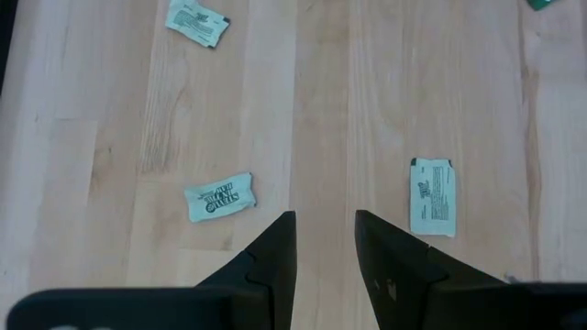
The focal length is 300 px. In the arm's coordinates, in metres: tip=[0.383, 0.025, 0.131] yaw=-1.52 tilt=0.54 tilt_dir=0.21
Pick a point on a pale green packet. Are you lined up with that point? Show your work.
Pale green packet: at (218, 198)
Going straight down, the gripper lands at: (324, 221)
Gap right in the image ≈ -0.087 m
Gap up in the image ≈ 0.018 m
Image right, in the arm's axes = (cos(yaw), sin(yaw)) = (cos(-1.52), sin(-1.52)) = (0.051, -0.999)
Image up, in the arm's axes = (-sin(yaw), cos(yaw)) = (0.999, 0.051)
Move = gap right × image right + gap up × image up = -0.087 × (0.051, -0.999) + 0.018 × (0.999, 0.051) = (0.014, 0.088) m
Target = tip + move = (0.383, 0.025) + (0.014, 0.088) = (0.397, 0.113) m
Distance to move = √(0.014² + 0.088²) = 0.089 m
Lined up (within 0.02 m)? 0.089 ≥ 0.02, so no
